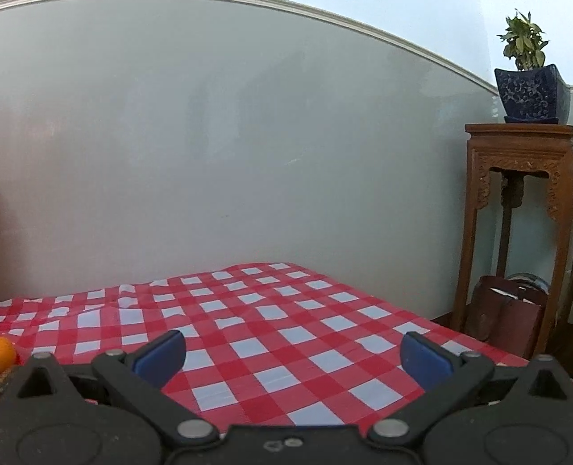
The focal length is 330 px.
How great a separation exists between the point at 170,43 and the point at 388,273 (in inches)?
28.34

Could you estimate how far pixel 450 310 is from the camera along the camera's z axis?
3.244ft

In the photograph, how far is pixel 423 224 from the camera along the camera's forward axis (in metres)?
0.86

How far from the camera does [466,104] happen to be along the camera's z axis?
91.9cm

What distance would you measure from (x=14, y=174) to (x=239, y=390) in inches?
19.61

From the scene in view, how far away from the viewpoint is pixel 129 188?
510 mm

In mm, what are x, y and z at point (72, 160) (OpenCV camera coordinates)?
(-352, -124, 456)

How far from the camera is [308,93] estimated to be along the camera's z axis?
0.65m

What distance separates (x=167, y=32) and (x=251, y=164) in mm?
306

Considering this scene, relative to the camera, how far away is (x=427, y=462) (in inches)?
1.66

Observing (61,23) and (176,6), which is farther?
(176,6)

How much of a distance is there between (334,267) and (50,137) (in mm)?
627

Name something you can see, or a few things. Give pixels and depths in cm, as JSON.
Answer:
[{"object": "wooden stand", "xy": [514, 189], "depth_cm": 88.3}, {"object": "potted plant", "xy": [530, 95], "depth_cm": 63.2}]

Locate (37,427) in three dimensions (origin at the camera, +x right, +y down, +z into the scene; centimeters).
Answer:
(-5.0, 3.7, 4.3)

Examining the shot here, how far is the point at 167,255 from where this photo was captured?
0.56 m

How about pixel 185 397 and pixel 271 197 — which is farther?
pixel 271 197

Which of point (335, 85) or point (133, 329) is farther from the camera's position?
point (335, 85)

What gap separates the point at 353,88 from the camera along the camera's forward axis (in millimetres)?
699
